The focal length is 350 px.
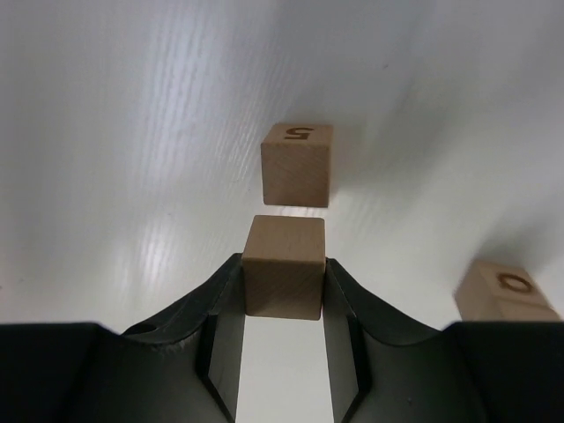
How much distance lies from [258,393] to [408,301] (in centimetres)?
15.0

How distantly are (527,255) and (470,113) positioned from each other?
0.086 meters

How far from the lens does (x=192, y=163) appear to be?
184 mm

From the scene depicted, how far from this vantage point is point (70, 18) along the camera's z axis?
15.6 cm

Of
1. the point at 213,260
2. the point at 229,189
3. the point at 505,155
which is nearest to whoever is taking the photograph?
the point at 505,155

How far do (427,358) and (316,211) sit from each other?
0.476 ft

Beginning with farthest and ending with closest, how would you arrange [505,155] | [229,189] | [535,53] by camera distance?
[229,189] → [505,155] → [535,53]

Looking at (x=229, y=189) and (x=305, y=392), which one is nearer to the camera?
(x=229, y=189)

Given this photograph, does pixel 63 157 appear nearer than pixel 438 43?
No

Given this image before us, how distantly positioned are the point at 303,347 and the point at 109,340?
0.221 metres

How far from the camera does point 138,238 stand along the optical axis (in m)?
0.216

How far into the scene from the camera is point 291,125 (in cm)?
16.3

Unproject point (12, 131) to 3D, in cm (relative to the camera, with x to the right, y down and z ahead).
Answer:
(-15.3, -4.7, 19.0)

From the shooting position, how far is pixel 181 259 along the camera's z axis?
0.220m

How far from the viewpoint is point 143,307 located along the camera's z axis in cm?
24.8

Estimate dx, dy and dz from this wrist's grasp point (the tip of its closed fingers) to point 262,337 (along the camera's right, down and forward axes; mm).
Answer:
(-16, 64, 95)

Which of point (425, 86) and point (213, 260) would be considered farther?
point (213, 260)

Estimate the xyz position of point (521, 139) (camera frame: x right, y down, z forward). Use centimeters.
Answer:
(10.4, -3.4, 15.3)

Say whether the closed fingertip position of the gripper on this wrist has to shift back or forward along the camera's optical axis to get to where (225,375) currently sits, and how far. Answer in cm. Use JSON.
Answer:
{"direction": "back", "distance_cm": 5.8}

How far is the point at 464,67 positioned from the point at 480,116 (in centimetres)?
2.3

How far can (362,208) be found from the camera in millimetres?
182

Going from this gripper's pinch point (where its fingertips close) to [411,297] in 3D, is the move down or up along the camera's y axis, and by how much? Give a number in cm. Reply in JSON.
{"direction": "down", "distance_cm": 2.7}

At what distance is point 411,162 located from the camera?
0.546ft

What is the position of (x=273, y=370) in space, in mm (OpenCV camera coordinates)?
(-11, 117, 261)

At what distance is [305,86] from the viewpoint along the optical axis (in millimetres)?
156

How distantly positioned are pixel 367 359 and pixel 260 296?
0.073m

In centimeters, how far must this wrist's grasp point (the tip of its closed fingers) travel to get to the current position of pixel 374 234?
6.5
